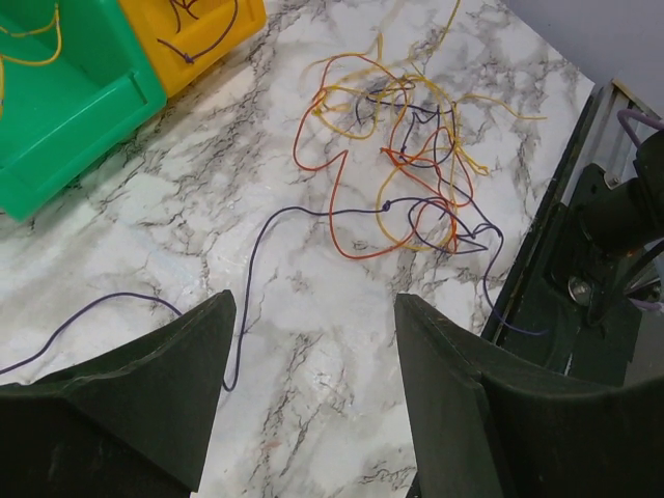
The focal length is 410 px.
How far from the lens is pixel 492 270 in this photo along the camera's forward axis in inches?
14.28

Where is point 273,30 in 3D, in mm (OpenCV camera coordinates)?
(-58, -211, 381)

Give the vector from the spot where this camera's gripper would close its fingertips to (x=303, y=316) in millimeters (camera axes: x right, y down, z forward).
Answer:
(-15, 25, 132)

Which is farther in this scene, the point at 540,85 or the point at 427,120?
the point at 540,85

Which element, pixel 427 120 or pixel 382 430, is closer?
pixel 382 430

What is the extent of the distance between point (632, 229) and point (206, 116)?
0.392m

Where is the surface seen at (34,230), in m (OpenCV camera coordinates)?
(-0.180, -0.014, 0.241)

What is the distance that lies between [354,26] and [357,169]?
185mm

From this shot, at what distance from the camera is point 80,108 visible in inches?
9.10

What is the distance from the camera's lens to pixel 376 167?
1.182 ft

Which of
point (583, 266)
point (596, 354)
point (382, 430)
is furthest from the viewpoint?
point (583, 266)

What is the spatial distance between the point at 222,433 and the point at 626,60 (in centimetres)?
68.4

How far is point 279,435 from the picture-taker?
0.246m

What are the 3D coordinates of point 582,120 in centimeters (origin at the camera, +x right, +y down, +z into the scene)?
(32.5, -17.4, 52.7)

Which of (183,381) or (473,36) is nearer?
(183,381)

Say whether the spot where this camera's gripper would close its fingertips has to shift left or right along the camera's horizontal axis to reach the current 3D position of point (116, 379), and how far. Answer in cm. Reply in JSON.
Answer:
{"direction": "left", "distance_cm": 3.2}

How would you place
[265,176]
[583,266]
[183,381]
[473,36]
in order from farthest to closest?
1. [473,36]
2. [583,266]
3. [265,176]
4. [183,381]

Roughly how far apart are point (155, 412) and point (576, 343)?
0.379 m

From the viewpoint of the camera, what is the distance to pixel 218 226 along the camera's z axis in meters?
0.284

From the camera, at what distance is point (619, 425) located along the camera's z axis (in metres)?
0.042

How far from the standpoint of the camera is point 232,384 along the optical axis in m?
0.246

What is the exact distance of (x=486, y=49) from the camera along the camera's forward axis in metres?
0.506

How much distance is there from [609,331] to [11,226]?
0.483 m

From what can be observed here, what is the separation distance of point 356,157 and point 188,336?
0.281 meters

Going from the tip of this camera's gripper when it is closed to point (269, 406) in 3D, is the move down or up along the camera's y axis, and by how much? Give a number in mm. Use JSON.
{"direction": "down", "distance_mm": 75}

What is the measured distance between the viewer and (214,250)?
10.89 inches

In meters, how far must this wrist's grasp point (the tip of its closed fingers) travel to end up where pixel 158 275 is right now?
0.151
